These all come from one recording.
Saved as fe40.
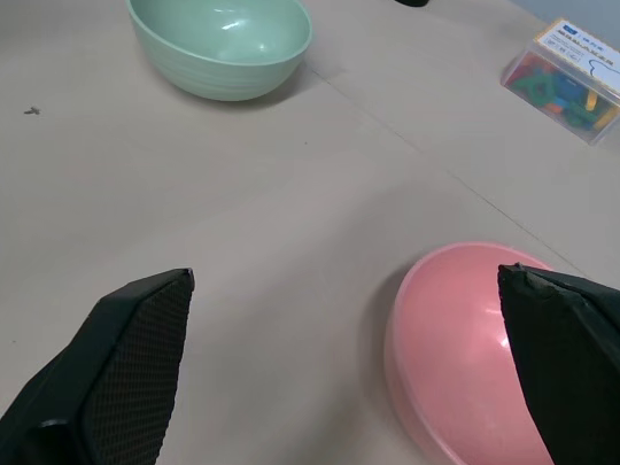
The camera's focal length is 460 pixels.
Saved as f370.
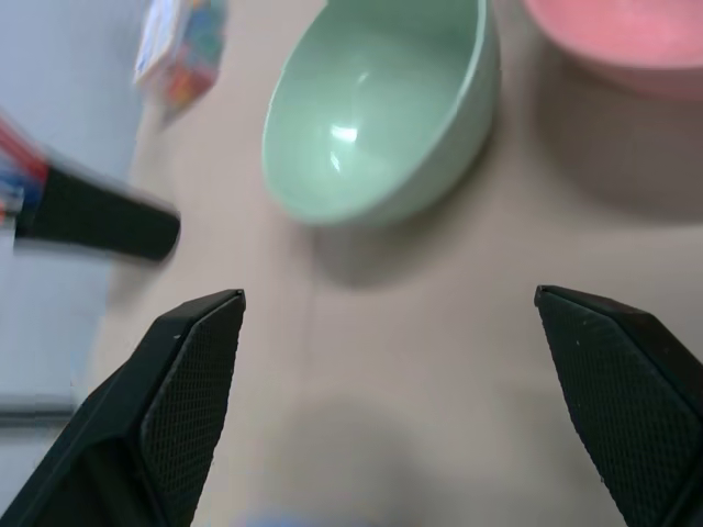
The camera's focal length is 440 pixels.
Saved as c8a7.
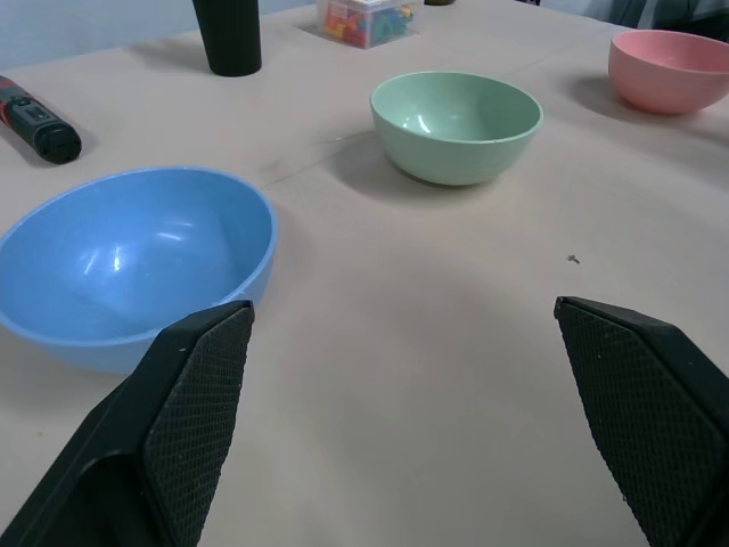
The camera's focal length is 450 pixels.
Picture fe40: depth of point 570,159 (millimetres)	441
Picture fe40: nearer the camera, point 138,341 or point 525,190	point 138,341
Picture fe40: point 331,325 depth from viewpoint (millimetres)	260
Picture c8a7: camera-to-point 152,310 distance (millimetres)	257
